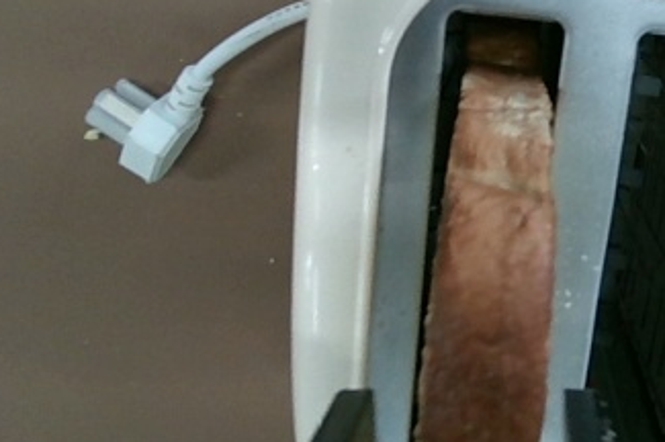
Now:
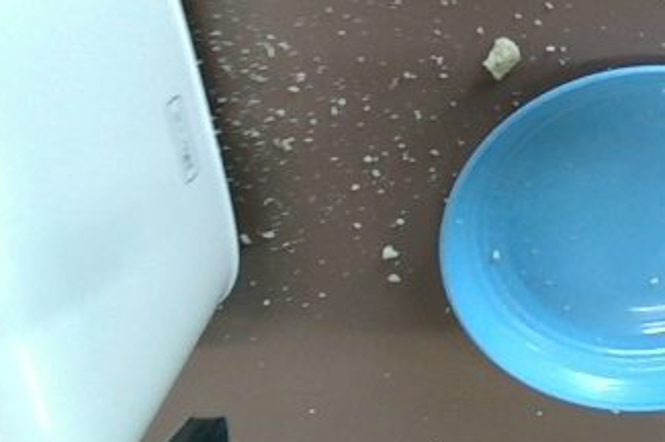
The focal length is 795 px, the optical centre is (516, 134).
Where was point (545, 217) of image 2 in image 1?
out of view
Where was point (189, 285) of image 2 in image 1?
out of view
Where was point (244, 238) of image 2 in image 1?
hidden
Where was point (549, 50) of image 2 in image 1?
out of view
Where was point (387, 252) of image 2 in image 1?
out of view
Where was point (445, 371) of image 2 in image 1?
out of view
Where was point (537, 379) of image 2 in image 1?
out of view
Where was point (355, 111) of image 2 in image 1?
out of view
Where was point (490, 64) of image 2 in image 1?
out of view
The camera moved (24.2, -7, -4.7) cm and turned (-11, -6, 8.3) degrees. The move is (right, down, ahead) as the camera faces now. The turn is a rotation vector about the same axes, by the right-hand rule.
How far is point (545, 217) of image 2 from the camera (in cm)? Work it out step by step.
Same point in image 1: out of view, so can't triangulate
Depth by eye ≈ 38.8 cm
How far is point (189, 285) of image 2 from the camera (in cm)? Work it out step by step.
Same point in image 1: out of view, so can't triangulate
Depth by eye ≈ 33.4 cm
